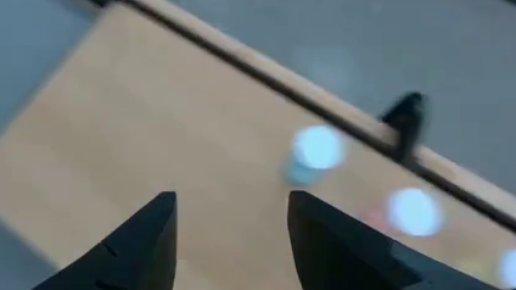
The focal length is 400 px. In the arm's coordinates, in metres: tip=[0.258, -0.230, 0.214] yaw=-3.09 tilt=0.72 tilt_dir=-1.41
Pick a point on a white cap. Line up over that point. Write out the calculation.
White cap: at (319, 151)
Going straight down, the gripper lands at: (243, 258)
Error right in the picture ~ 0.045 m
Error up in the picture ~ 0.055 m
Picture right, in the arm's axes = (cos(yaw), sin(yaw)) = (cos(-3.09), sin(-3.09)) = (-0.999, -0.052)
Picture up, in the arm's axes = (-sin(yaw), cos(yaw)) = (0.052, -0.999)
Move = error right * picture right + error up * picture up = 0.045 * (-0.999, -0.052) + 0.055 * (0.052, -0.999) = (-0.042, -0.057) m
Goal = tip + move = (0.258, -0.230) + (-0.042, -0.057) = (0.216, -0.287) m
Distance to move = sqrt((-0.042)**2 + (-0.057)**2) = 0.071 m
Already lined up (within 0.02 m)? 0.071 >= 0.02, so no
